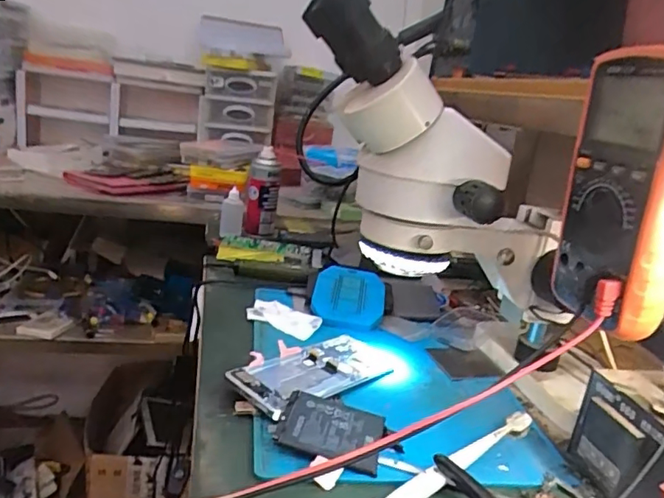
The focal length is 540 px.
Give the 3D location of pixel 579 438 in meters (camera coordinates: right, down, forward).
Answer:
(0.185, 0.142, 0.402)

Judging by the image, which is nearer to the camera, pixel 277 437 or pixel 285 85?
pixel 277 437

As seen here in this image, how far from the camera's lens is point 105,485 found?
1161 millimetres

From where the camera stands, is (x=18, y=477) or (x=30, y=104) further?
(x=30, y=104)

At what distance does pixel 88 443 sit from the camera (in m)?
1.26

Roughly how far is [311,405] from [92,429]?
1076mm

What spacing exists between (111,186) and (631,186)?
87.9 centimetres

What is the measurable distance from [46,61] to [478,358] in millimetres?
1168

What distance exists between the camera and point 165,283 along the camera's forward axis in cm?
115.6

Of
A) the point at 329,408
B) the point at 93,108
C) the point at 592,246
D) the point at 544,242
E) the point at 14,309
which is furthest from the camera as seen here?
the point at 93,108

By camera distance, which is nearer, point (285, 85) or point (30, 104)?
point (285, 85)

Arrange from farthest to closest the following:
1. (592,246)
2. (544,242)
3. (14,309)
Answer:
(14,309) > (544,242) > (592,246)

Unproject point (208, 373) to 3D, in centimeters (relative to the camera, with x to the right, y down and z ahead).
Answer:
(-11.2, 11.3, 48.3)

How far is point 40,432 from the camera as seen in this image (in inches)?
57.85

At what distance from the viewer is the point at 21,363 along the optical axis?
4.878 feet

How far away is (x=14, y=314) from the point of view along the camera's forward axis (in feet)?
3.36

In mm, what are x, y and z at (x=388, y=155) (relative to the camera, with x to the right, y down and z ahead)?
(45, -75, 427)

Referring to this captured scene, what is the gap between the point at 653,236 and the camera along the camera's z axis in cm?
32.0

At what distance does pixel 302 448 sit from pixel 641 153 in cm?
29.6

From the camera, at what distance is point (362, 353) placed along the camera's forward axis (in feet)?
1.82

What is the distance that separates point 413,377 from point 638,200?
0.900ft

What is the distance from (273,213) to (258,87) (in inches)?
14.21

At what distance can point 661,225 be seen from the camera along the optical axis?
0.32 m
